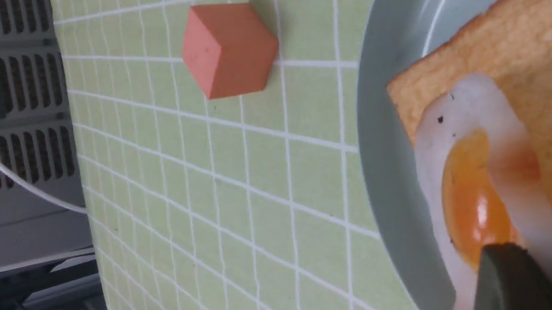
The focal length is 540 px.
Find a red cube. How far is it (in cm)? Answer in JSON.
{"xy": [229, 50], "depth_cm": 27.1}
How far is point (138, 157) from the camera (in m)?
0.499
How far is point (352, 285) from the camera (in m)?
0.277
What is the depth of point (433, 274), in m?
0.212
